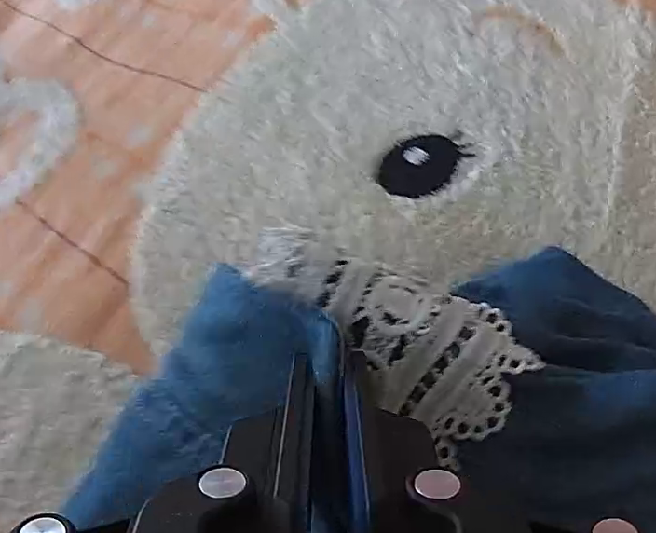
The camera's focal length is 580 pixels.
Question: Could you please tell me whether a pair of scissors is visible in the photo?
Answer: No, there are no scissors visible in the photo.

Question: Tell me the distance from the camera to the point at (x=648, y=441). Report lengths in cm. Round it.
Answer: 11 cm.

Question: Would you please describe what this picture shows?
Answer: A black gripper is pinching blue fabric beside a strip of white lace, over a fluffy cream surface with a dark cartoon-like eye and a peach-orange and white patterned fabric.

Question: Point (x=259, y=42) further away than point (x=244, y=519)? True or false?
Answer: True.

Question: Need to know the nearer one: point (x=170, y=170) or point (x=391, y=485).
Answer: Point (x=391, y=485).

